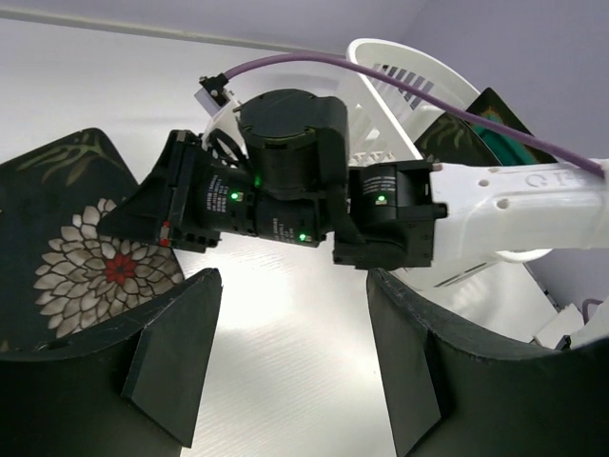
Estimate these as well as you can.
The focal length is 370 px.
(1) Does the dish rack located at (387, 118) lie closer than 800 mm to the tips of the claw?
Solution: yes
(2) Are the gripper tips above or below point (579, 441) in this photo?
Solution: above
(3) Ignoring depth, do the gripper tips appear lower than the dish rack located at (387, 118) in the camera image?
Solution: yes
